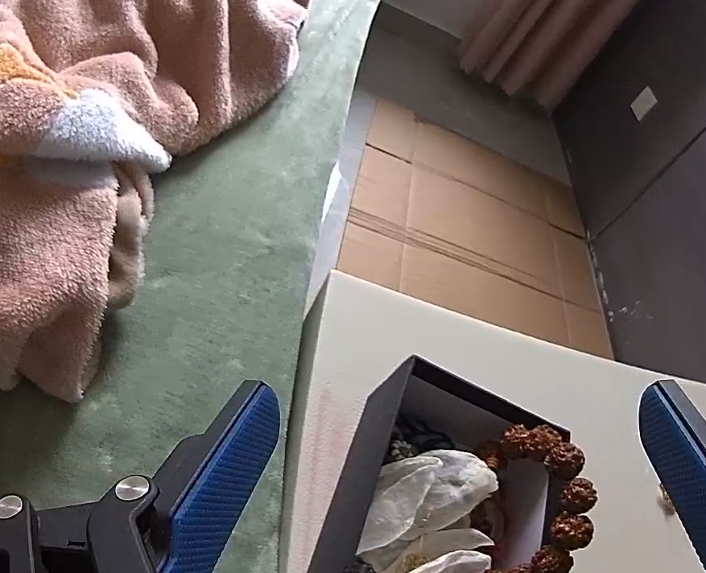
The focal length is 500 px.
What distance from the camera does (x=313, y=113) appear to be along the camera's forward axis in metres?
0.424

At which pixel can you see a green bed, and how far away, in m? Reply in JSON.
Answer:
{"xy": [228, 203], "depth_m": 0.324}

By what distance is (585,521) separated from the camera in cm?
18.6

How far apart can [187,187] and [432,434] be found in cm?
22.0

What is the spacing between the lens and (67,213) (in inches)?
8.44

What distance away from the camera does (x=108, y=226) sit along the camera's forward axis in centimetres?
22.7

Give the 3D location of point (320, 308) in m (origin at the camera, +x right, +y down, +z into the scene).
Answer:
(-0.020, 0.014, 0.313)

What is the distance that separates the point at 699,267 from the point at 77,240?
3.514 ft

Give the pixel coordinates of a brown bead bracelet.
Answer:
(580,494)

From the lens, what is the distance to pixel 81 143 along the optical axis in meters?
0.215

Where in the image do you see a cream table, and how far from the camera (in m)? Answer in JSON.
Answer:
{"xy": [452, 347], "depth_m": 0.332}

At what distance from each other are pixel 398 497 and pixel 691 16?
150.3 cm

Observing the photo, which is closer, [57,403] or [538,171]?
[57,403]

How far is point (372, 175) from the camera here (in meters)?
1.105

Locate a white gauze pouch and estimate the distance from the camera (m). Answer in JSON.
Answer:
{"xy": [428, 501], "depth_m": 0.216}

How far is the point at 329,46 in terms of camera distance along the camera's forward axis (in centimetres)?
49.8

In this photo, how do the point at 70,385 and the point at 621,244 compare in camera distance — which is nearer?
the point at 70,385

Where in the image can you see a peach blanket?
(10, 138)

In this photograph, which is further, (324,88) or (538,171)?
(538,171)

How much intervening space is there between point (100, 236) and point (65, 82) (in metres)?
0.087

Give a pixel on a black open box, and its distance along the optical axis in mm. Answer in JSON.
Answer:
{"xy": [365, 460], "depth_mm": 218}

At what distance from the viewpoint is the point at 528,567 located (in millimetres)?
193

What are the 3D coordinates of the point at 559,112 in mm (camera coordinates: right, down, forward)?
(749, -648, 1640)
